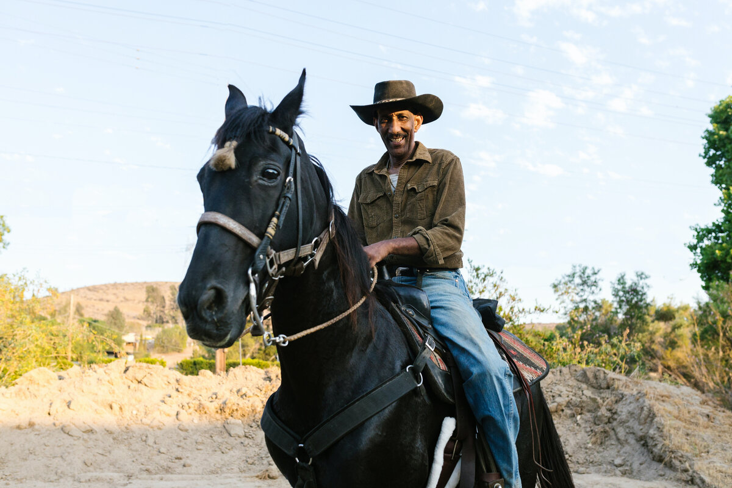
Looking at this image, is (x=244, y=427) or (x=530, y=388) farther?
(x=244, y=427)

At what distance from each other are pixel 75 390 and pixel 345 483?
947cm

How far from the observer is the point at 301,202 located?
7.18 feet

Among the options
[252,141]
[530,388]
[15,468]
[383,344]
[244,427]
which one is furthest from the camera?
[244,427]

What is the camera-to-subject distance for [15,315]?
12.3 m

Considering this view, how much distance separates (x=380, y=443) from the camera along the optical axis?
235 centimetres

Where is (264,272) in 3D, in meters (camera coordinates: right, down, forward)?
(-0.38, 0.11, 1.98)

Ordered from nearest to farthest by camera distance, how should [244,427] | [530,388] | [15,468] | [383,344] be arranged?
[383,344] < [530,388] < [15,468] < [244,427]

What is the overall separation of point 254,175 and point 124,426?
9088 mm

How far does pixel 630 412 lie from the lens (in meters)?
9.02

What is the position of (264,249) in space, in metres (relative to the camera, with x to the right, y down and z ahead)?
(-0.38, 0.02, 1.95)

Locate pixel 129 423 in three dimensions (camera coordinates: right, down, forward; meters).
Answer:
(-4.30, 3.26, 9.54)

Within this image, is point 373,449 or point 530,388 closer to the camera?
point 373,449

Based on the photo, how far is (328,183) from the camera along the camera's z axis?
2508 millimetres

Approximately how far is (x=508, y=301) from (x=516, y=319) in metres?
0.47

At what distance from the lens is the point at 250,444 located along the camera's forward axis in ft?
30.9

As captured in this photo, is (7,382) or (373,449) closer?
(373,449)

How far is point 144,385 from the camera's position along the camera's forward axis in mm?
10578

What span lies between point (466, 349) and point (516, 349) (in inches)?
44.5

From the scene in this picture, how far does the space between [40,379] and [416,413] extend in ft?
33.6

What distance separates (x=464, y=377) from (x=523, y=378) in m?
0.80

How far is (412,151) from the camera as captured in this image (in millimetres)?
3557

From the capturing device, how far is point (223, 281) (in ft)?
6.02
